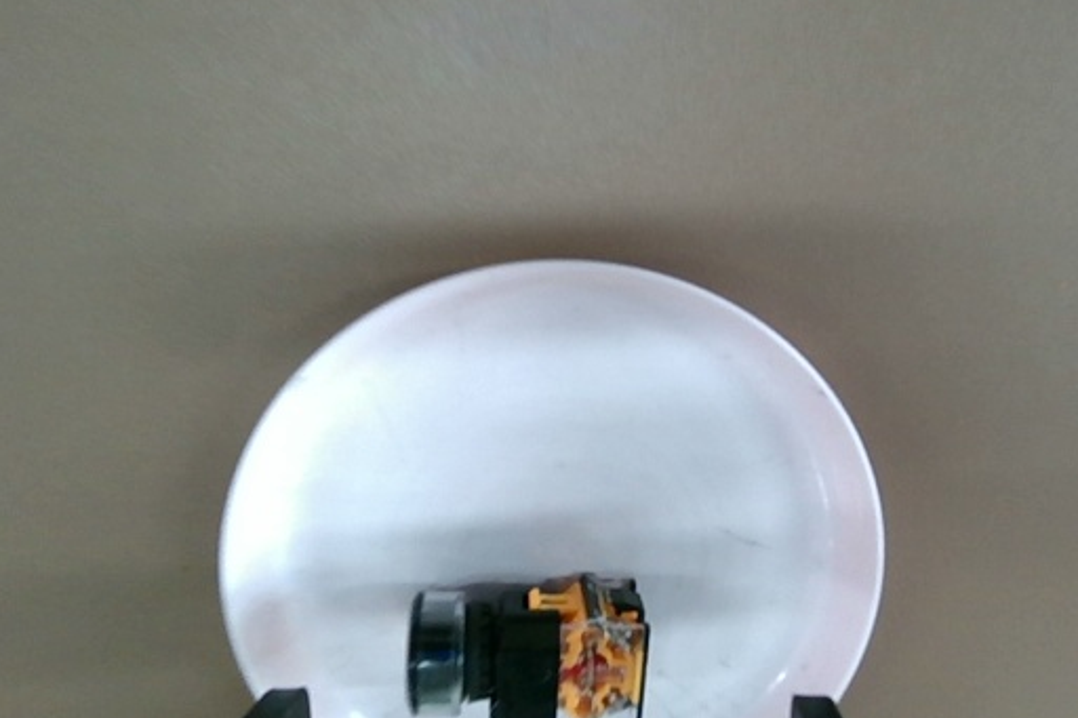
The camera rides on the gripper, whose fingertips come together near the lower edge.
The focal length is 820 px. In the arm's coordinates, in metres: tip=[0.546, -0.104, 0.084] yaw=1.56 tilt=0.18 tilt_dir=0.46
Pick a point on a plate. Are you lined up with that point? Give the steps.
Plate: at (546, 417)
Where the gripper would land: (549, 541)
Gap right in the image ≈ 0.001 m
Gap up in the image ≈ 0.039 m
Image right, in the arm's axes = (cos(yaw), sin(yaw)) = (cos(1.56), sin(1.56)) = (0.011, 1.000)
Image up, in the arm's axes = (-sin(yaw), cos(yaw)) = (-1.000, 0.011)
Move = gap right × image right + gap up × image up = 0.001 × (0.011, 1.000) + 0.039 × (-1.000, 0.011) = (-0.039, 0.001) m
Target = tip + move = (0.546, -0.104) + (-0.039, 0.001) = (0.507, -0.103) m
Distance to move = √((-0.039)² + 0.001²) = 0.039 m
Lined up (within 0.02 m)? 0.039 ≥ 0.02, so no
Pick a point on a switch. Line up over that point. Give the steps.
Switch: at (533, 655)
Where the gripper would land: (549, 541)
Gap right in the image ≈ -0.005 m
Gap up in the image ≈ -0.022 m
Image right, in the arm's axes = (cos(yaw), sin(yaw)) = (cos(1.56), sin(1.56)) = (0.011, 1.000)
Image up, in the arm's axes = (-sin(yaw), cos(yaw)) = (-1.000, 0.011)
Move = gap right × image right + gap up × image up = -0.005 × (0.011, 1.000) + (-0.022) × (-1.000, 0.011) = (0.022, -0.005) m
Target = tip + move = (0.546, -0.104) + (0.022, -0.005) = (0.568, -0.109) m
Distance to move = √(0.022² + (-0.005)²) = 0.023 m
Already lined up (within 0.02 m)? 0.023 ≥ 0.02, so no
